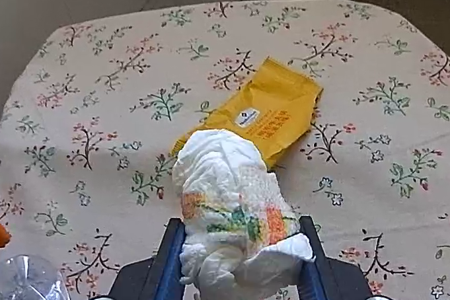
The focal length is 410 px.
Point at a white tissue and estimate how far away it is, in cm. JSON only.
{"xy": [242, 248], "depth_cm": 10.0}
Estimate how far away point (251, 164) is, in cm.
11.2
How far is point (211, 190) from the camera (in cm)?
10.6
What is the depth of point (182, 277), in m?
0.098
